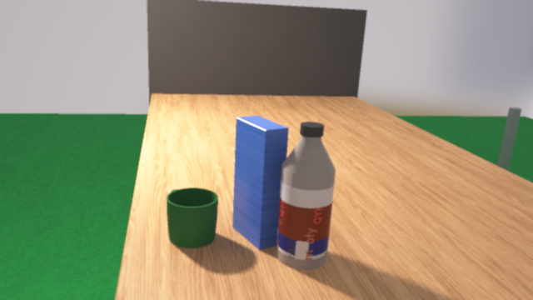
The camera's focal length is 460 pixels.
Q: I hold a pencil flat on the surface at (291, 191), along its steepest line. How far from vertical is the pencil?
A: Approximately 0 deg.
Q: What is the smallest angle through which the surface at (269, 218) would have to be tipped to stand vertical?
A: Approximately 0 deg.
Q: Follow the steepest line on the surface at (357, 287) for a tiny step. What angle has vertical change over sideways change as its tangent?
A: Approximately 0 deg.
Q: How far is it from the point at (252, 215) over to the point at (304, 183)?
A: Approximately 5 in.
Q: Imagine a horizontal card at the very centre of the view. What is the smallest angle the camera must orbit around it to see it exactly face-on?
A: Approximately 73 deg.
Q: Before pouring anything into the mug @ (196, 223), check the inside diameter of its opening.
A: Approximately 3 in.
